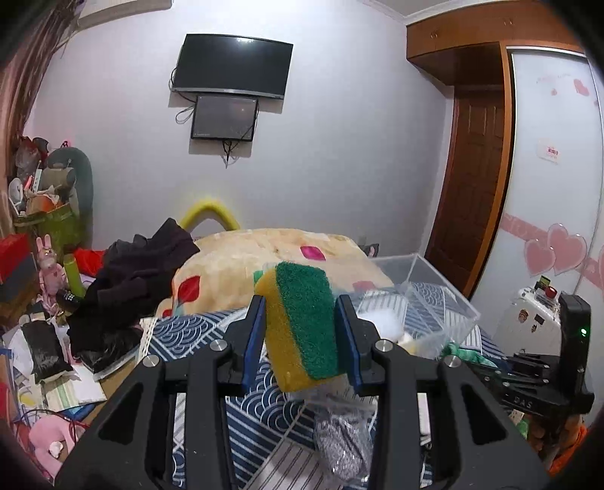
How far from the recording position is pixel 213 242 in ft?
2.672

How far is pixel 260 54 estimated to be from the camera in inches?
43.01

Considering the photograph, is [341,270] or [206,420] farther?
[341,270]

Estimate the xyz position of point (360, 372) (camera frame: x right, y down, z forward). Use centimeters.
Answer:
(2.0, 4.4, 6.8)

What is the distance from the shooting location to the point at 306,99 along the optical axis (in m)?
1.376

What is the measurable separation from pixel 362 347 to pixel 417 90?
2.338 metres

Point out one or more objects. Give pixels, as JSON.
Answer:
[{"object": "beige blanket", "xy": [279, 256]}]

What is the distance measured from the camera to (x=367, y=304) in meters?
0.344

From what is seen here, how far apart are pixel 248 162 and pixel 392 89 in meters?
1.345

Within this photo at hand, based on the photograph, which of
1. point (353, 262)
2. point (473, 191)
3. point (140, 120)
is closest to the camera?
point (353, 262)

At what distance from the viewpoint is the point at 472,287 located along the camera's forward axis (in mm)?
1159

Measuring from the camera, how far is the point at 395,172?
184.6 centimetres

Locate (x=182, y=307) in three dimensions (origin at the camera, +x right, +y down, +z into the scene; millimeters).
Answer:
(-294, 156, 500)

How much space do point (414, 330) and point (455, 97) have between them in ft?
8.381

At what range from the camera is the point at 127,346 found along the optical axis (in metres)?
0.457

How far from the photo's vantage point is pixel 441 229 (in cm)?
204.3

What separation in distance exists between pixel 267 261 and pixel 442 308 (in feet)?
1.640

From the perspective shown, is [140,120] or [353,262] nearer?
[353,262]
